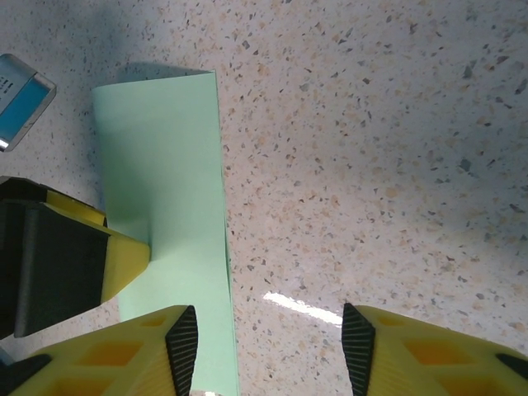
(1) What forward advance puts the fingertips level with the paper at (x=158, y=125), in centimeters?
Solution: 13.4
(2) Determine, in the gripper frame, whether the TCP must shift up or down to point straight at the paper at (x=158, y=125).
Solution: up
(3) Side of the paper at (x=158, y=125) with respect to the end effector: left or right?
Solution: left
